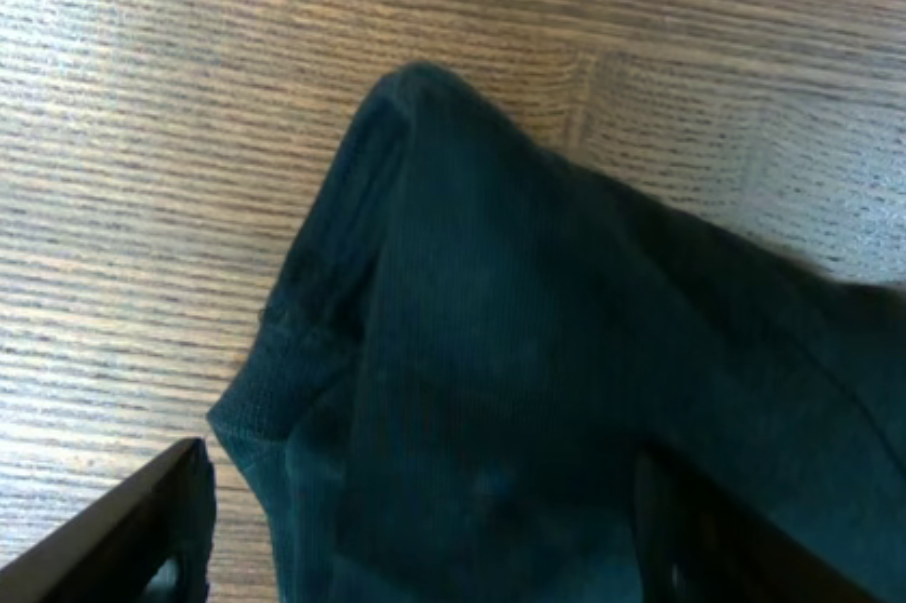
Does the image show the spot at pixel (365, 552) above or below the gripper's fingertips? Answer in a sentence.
The spot at pixel (365, 552) appears below the gripper's fingertips in the image.

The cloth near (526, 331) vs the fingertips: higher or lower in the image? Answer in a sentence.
The cloth near (526, 331) is higher in the image.

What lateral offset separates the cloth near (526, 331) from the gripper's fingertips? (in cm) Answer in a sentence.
With respect to the gripper tips, the lateral displacement of the cloth is 1.7 centimetres right.

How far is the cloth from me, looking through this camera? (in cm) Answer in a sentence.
The distance between the camera and the cloth comes out to 11.5 centimetres.

